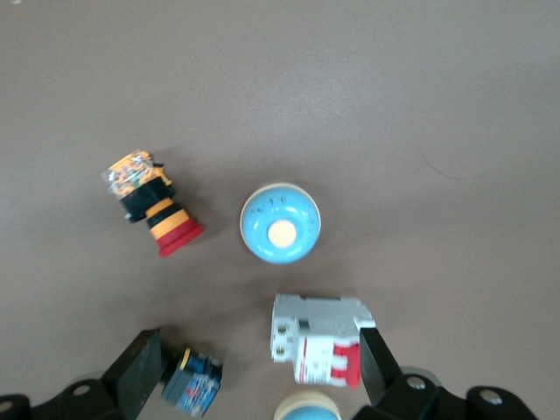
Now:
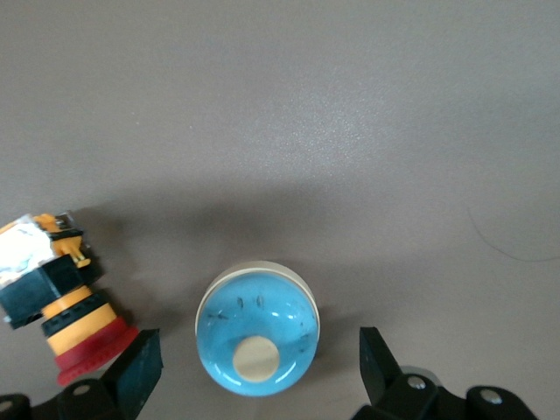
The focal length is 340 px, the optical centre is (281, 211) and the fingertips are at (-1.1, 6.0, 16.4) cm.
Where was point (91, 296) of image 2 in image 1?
[173, 204]
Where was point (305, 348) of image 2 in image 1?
[312, 229]
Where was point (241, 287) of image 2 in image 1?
[271, 193]
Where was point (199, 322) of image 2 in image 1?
[244, 216]
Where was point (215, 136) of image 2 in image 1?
[249, 98]
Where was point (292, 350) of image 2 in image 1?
[304, 229]
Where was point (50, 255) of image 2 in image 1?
[150, 176]
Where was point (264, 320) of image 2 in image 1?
[286, 211]
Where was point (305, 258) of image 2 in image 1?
[310, 179]
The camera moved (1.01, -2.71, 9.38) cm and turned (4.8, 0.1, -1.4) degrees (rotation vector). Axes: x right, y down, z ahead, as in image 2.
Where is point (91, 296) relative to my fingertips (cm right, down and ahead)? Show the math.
Match in image 1: (173, 204)
Lens distortion: small
With the camera's turn undone = (173, 204) rotated by (-4.8, -0.1, 1.4) degrees = (172, 230)
Disparity in x = 172 - 91 = 81 px
Pixels from centre = 172 - 281 = -109 px
Depth = (focal length * move right - pixels from centre * move ahead) / disparity = (340 * 1.01 - (-109) * 9.38) / 81 = (343.4 - (-1022.42)) / 81 = 1365.82 / 81 = 16.9 cm
Right of the camera = (x - centre x) * depth / focal length = (91 - 281) * 16.9 / 340 = -9.4 cm
Down from the camera = (y - centre y) * depth / focal length = (296 - 211) * 16.9 / 340 = 4.2 cm
Offset = (right, down, depth) - fingertips = (-9.4, 4.2, 16.9) - (-1.1, 6.0, 16.4) = (-8.3, -1.8, 0.5) cm
Between the fingers? no
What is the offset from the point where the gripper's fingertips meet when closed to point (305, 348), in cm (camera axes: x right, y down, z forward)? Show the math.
Match in image 1: (312, 229)
Lens distortion: small
With the camera's turn undone = (312, 229) rotated by (-4.8, -0.1, 1.4) degrees = (311, 259)
Disparity in y = 259 - 348 = -89 px
Pixels from centre = 259 - 211 = 48 px
Depth = (focal length * move down - pixels from centre * move ahead) / disparity = (340 * (-2.71) - 48 * 9.38) / (-89) = (-921.4 - 450.24) / (-89) = -1371.64 / (-89) = 15.4 cm
Right of the camera = (x - centre x) * depth / focal length = (305 - 281) * 15.4 / 340 = 1.1 cm
Down from the camera = (y - centre y) * depth / focal length = (348 - 211) * 15.4 / 340 = 6.2 cm
Offset = (right, down, depth) - fingertips = (1.1, 6.2, 15.4) - (-1.1, 6.0, 16.4) = (2.2, 0.2, -1.0) cm
Between the fingers? maybe
